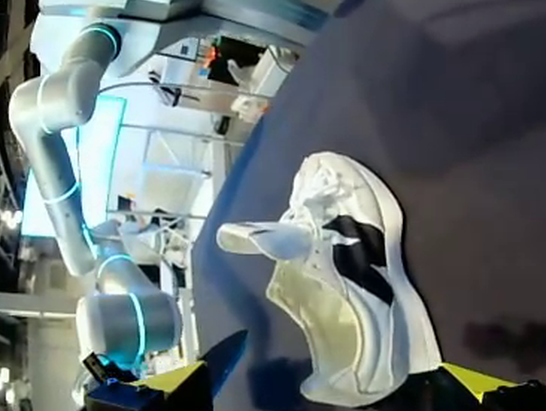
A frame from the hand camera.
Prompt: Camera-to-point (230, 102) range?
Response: 3167mm

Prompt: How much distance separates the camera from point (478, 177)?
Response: 232mm

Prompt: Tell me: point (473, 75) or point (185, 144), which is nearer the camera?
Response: point (473, 75)

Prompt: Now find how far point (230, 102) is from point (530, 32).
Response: 3192mm

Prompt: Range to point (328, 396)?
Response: 208mm

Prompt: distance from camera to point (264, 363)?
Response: 541mm

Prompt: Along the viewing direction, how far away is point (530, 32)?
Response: 183mm

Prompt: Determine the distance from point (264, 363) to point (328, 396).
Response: 370mm

